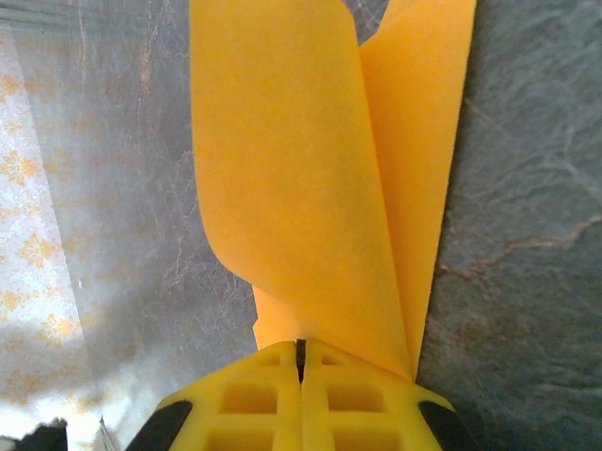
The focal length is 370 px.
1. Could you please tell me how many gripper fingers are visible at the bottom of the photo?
Two
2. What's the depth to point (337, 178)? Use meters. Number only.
0.067
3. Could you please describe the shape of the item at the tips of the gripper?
Long, flat and folded over
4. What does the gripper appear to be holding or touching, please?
A folded orange-yellow sheet
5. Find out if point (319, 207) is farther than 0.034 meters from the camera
yep
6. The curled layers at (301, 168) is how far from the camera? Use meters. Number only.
0.073
